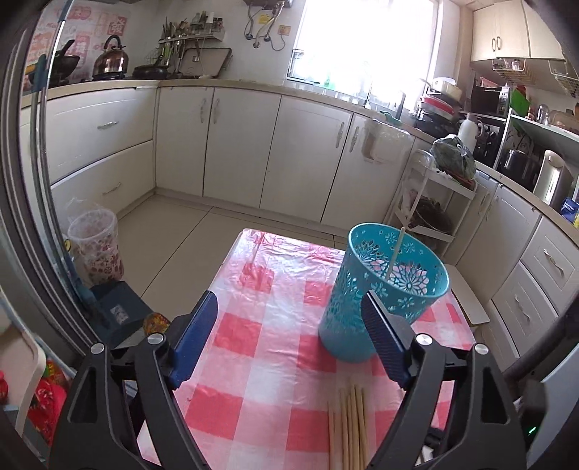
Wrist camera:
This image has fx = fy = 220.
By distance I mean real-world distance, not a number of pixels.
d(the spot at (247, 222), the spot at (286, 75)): 111.1 cm
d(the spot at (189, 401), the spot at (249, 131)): 116.8 cm
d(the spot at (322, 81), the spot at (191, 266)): 152.2 cm
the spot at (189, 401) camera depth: 17.4 cm
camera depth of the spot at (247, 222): 132.4 cm
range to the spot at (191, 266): 93.3 cm
